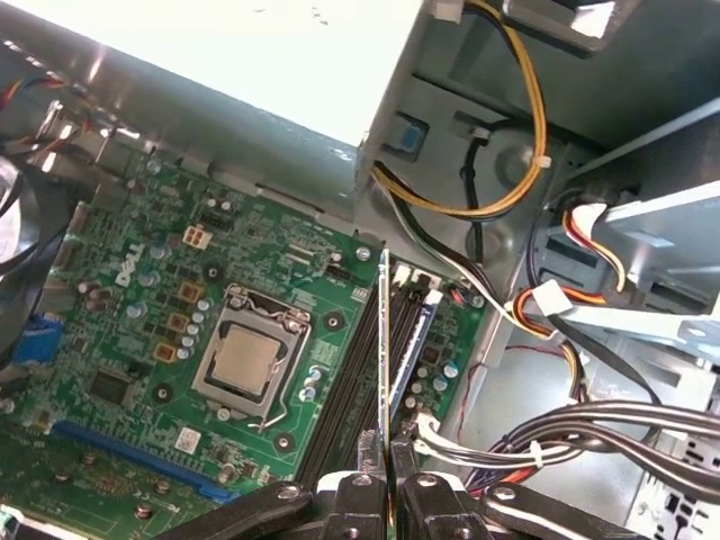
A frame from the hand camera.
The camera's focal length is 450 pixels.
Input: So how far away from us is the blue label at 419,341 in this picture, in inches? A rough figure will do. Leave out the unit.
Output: 9
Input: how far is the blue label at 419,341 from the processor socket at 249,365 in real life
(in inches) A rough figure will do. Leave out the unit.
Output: 4
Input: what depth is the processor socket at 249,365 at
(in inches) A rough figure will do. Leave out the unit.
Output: 10
